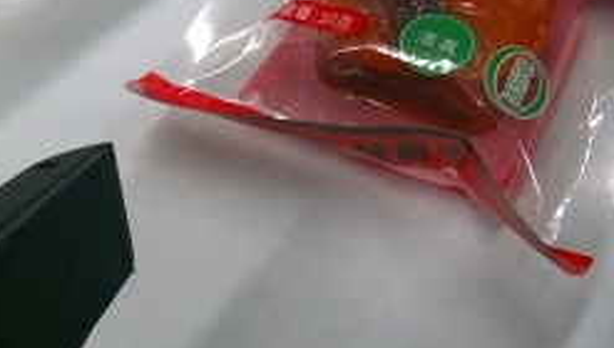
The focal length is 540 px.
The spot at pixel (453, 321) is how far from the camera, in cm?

11.4cm

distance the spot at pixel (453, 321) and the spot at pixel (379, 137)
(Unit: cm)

4.3cm

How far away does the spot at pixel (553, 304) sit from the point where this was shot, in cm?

11.2cm

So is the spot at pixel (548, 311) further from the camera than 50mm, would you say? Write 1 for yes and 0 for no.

1

